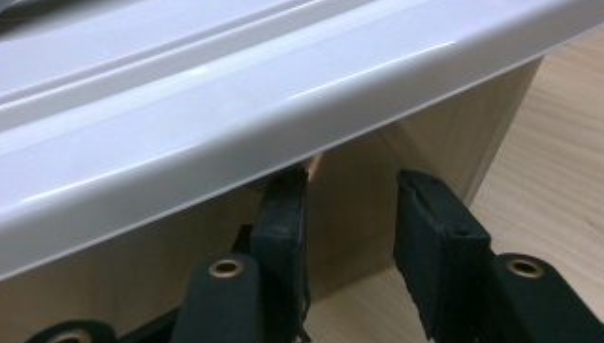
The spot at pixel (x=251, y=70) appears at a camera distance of 8 cm.
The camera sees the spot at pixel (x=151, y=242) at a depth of 10 cm.
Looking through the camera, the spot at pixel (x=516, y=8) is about 8 cm away.
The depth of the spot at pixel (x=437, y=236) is 7 cm.
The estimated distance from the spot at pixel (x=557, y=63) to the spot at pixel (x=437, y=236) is 26 cm.
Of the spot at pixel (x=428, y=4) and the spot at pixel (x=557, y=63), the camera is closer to the spot at pixel (x=428, y=4).
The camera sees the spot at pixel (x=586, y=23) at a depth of 9 cm.
